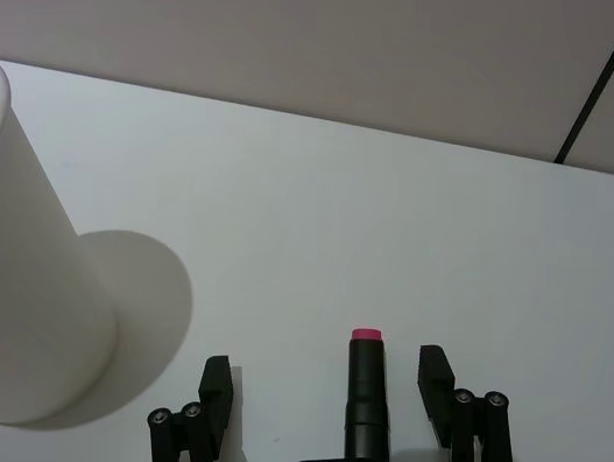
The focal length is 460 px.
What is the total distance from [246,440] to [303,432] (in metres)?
0.02

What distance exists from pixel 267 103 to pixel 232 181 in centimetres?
5.9

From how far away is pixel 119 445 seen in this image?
0.613 feet

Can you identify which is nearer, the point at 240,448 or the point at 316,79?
the point at 240,448

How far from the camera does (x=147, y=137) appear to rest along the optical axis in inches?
11.82

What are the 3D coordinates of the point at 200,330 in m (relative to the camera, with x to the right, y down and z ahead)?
(-0.050, 0.047, 0.216)

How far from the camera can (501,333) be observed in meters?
0.20

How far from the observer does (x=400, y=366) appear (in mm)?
197

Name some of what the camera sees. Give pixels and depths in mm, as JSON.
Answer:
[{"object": "red-ended pen", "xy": [364, 386], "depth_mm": 167}]

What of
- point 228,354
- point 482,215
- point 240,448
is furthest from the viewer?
point 482,215

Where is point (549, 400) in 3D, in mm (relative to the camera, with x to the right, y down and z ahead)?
(97, 68, 181)

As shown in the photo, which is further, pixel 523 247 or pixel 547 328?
pixel 523 247

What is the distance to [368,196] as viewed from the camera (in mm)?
255

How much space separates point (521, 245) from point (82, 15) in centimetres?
29.3

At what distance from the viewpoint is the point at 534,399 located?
18.2 cm

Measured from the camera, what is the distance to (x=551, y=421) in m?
0.18

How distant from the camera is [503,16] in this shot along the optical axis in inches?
7.87

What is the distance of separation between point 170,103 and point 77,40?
7.4 cm
